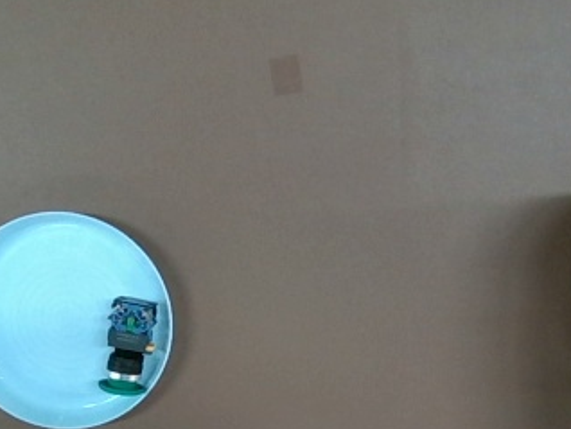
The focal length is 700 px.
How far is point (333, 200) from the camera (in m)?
0.58
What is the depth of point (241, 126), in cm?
57.0
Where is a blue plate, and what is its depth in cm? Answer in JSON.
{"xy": [36, 286], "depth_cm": 58.9}
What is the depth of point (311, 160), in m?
0.57
